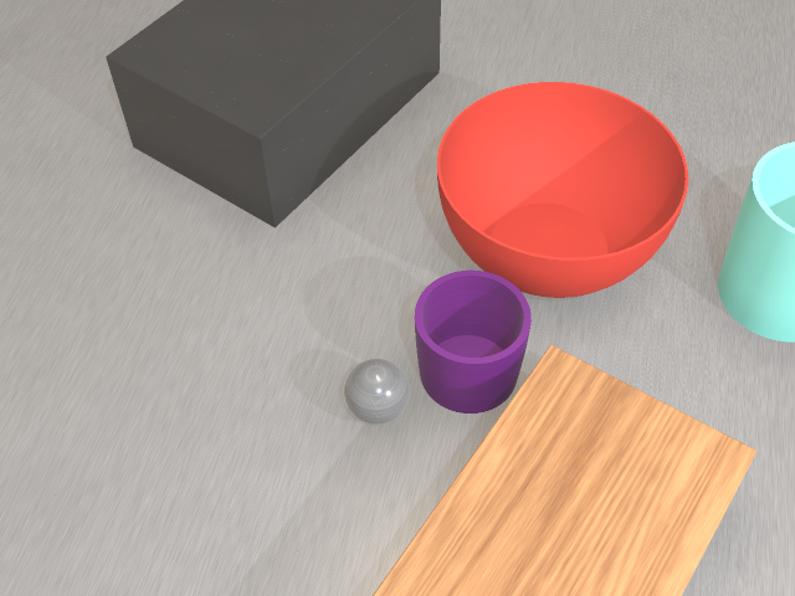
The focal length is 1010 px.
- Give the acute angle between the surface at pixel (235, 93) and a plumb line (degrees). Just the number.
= 90
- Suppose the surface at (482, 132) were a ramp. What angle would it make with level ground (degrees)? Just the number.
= 77
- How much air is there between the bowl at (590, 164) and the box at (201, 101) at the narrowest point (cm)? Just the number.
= 9.5
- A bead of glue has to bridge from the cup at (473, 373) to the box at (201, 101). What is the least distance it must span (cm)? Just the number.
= 15.6
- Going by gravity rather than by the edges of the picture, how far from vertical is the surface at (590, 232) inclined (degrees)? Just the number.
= 90
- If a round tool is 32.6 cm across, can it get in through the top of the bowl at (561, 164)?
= No
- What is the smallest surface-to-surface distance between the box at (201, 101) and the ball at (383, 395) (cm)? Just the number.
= 15.7
